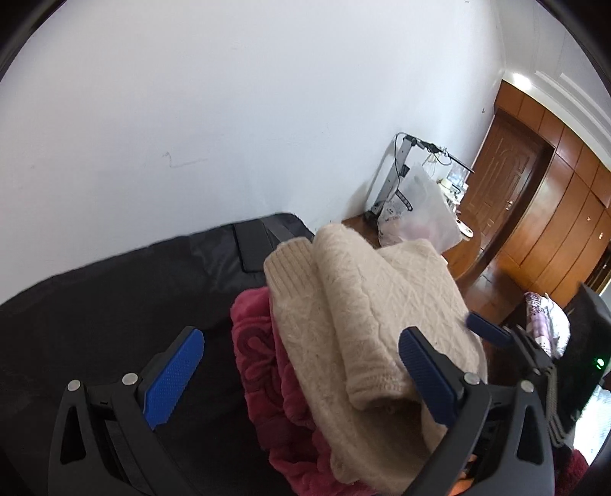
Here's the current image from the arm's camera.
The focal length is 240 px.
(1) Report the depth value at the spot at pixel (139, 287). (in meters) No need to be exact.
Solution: Approximately 0.37 meters
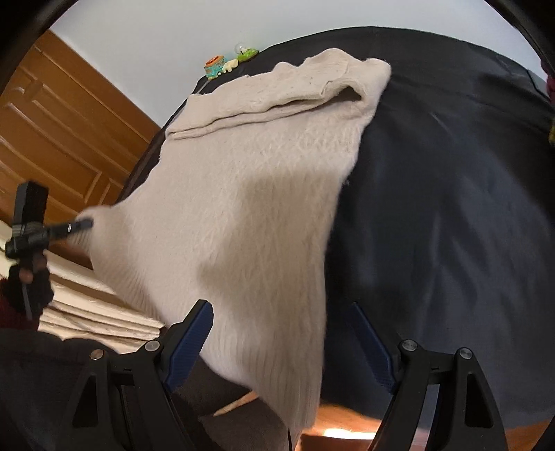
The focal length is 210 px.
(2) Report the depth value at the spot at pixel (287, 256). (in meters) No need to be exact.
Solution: Approximately 0.17 meters
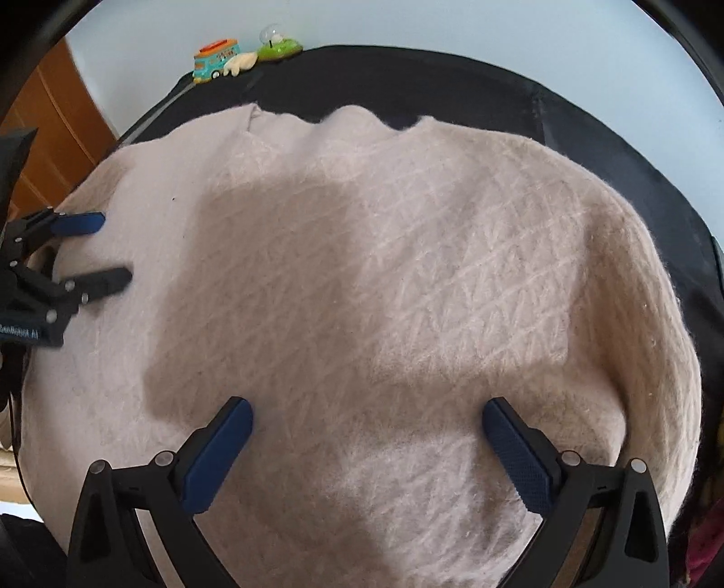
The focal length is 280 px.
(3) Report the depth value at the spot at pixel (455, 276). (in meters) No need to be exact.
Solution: Approximately 0.12 meters
